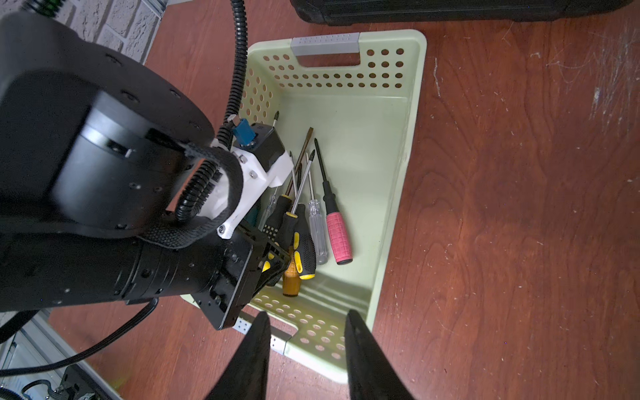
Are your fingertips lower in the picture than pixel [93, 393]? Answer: No.
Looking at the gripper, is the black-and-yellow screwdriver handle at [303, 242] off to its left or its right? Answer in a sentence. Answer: The lateral correction needed for the black-and-yellow screwdriver handle at [303, 242] is to the left.
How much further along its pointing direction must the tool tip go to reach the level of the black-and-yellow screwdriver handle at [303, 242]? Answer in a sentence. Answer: The gripper's remaining advance to be level with the black-and-yellow screwdriver handle at [303, 242] is 0.156 m.
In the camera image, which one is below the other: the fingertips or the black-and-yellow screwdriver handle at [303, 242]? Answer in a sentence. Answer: The fingertips appear below the black-and-yellow screwdriver handle at [303, 242] in the camera image.
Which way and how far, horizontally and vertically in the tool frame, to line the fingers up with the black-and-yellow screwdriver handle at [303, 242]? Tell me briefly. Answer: Shift 0.012 m left and 0.077 m down.
